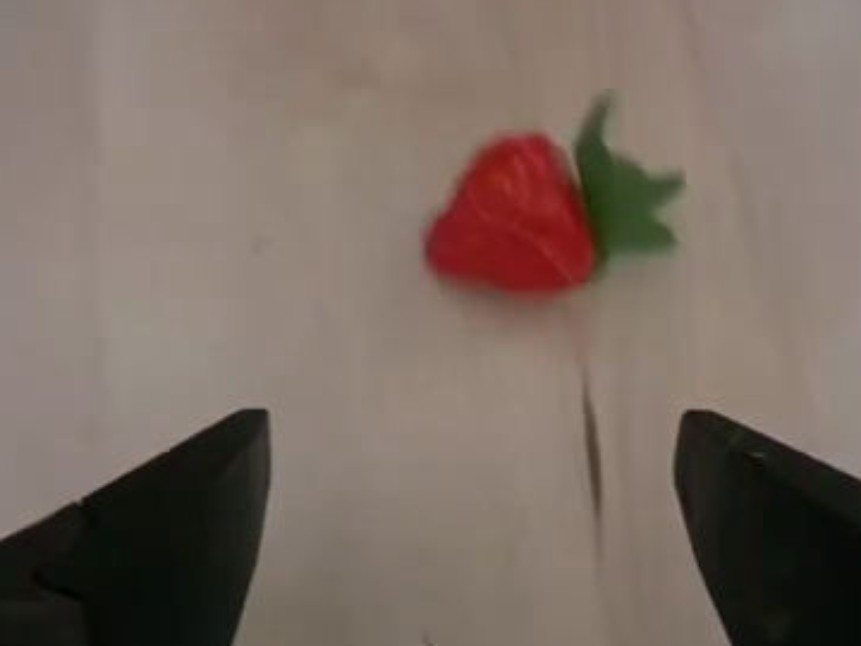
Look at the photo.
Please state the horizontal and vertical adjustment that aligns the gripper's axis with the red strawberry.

0.8 centimeters to the right, 2.1 centimeters up

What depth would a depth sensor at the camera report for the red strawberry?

14.0 centimeters

